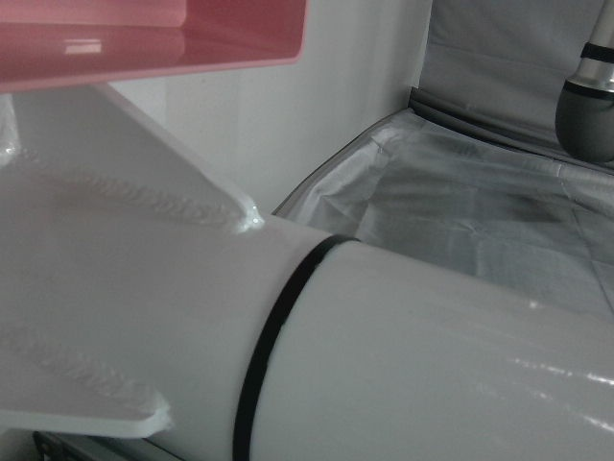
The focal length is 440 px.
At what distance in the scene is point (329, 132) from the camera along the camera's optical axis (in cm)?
73.5

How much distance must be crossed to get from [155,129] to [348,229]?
1.626ft

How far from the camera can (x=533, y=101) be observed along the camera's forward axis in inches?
46.42

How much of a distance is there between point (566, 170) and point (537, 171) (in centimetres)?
9.7

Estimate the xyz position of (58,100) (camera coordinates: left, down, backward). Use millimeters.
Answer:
(119, -62, -210)

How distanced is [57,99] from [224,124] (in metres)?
0.24

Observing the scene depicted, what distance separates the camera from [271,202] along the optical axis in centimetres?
60.3

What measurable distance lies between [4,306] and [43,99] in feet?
0.33

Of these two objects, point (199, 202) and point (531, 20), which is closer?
point (199, 202)

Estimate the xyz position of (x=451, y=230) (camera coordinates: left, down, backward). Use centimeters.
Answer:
(-23.4, 0.1, -72.6)

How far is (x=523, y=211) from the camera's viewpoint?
32.56 inches

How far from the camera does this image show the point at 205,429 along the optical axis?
0.16 metres

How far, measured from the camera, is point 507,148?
3.878ft

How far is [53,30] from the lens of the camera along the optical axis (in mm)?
234

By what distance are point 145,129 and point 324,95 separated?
50.6cm

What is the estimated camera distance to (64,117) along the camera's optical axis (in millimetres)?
211

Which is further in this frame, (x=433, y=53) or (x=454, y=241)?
(x=433, y=53)

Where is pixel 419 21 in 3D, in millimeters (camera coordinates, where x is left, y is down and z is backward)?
(-281, -527, -1117)

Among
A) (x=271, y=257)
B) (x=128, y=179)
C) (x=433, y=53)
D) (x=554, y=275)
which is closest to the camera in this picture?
(x=271, y=257)

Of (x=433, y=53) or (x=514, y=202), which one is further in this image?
(x=433, y=53)

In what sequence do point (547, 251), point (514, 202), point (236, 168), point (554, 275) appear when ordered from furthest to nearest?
point (514, 202)
point (547, 251)
point (554, 275)
point (236, 168)

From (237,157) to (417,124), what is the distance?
2.452ft

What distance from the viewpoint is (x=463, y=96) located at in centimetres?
125.1
